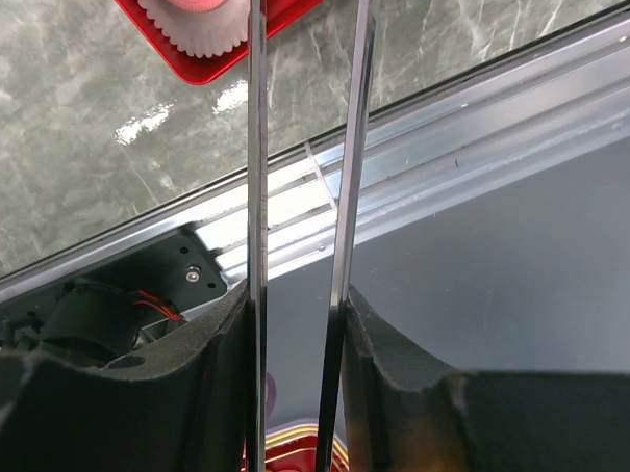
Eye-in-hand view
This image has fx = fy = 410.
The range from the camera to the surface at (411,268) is 359 millimetres.
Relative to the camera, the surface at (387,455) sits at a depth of 61 millimetres.
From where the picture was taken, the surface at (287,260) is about 338 millimetres away.
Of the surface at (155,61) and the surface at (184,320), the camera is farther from the surface at (184,320).
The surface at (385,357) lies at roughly 81 millimetres from the camera.
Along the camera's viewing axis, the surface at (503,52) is 265 millimetres out.
